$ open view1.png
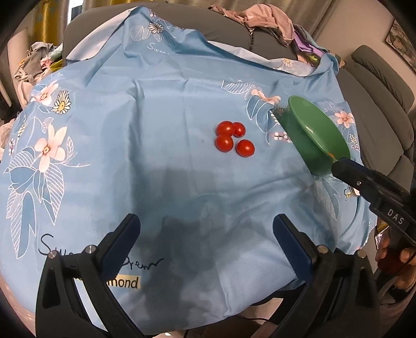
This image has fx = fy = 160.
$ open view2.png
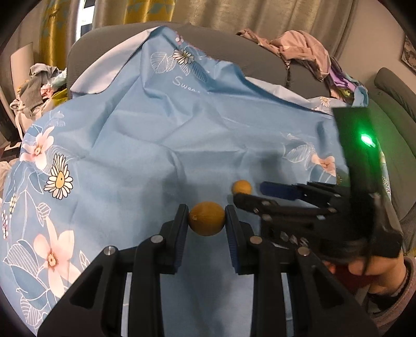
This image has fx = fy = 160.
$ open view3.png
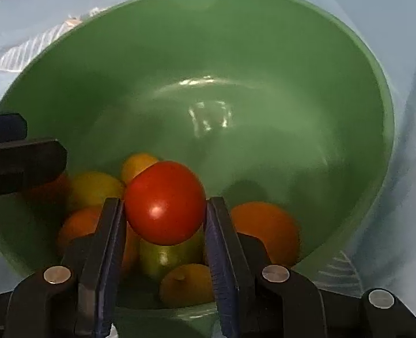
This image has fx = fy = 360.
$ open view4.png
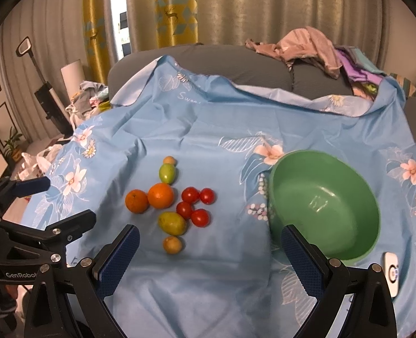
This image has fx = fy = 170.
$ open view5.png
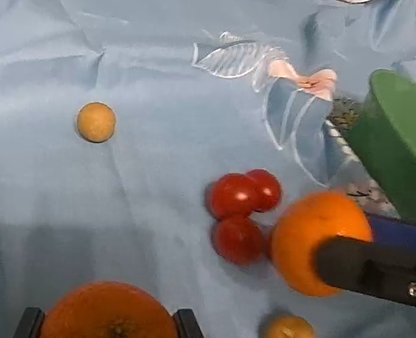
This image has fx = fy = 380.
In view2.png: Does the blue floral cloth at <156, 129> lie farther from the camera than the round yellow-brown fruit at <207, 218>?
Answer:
yes
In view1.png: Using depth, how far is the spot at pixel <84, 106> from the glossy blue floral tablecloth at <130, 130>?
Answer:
13.9 centimetres
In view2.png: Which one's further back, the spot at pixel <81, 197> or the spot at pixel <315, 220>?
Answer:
the spot at pixel <81, 197>
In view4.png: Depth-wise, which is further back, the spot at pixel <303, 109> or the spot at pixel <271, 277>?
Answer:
the spot at pixel <303, 109>
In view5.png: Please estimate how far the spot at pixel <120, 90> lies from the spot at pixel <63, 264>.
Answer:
15.2 centimetres
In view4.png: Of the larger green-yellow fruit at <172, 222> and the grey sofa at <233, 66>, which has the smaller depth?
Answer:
the larger green-yellow fruit
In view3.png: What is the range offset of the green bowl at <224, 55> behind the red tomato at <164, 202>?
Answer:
12.9 centimetres
